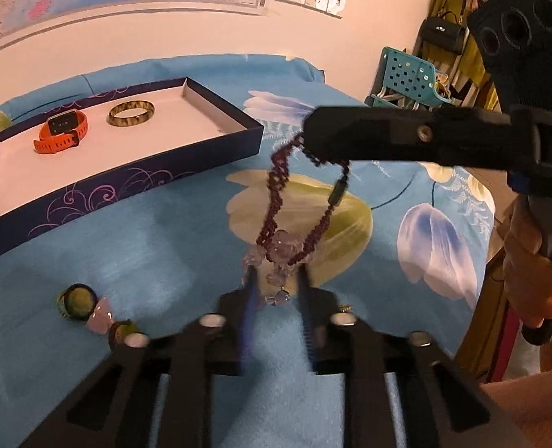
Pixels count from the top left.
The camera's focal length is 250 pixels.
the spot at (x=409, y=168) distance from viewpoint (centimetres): 30
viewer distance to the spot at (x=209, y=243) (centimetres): 16
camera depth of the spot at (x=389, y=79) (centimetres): 79
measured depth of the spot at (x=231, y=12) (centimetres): 34
